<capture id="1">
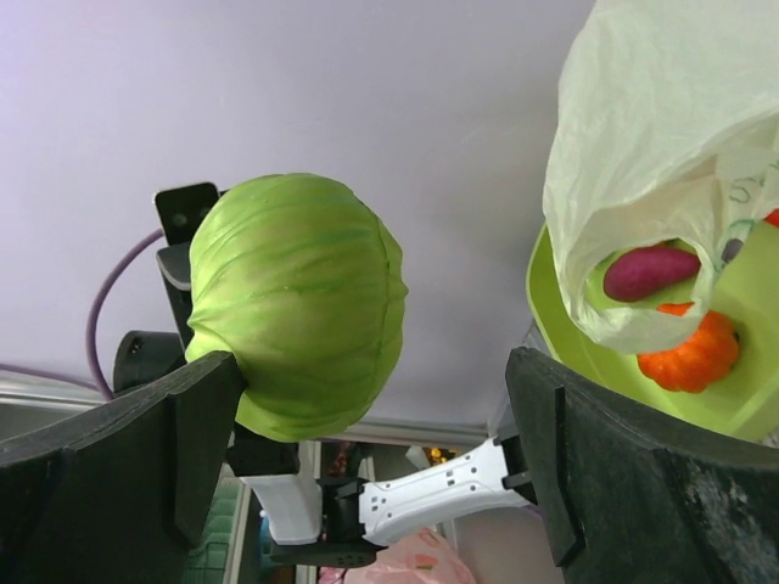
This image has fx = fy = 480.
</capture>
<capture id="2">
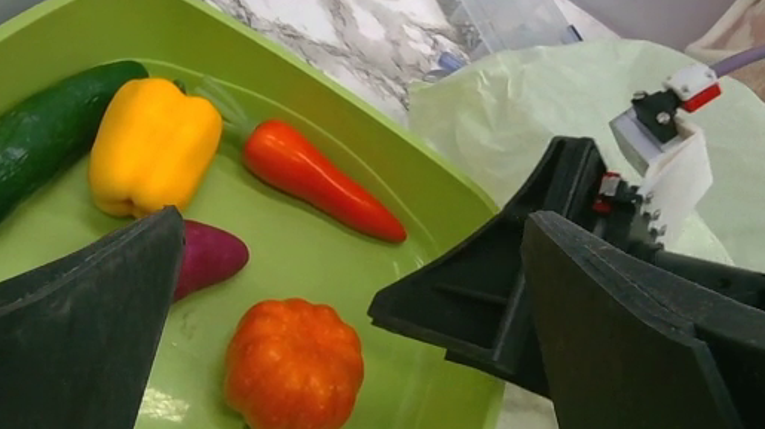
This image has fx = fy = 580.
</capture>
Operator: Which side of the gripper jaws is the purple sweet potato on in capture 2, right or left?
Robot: left
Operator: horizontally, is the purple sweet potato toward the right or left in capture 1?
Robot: right
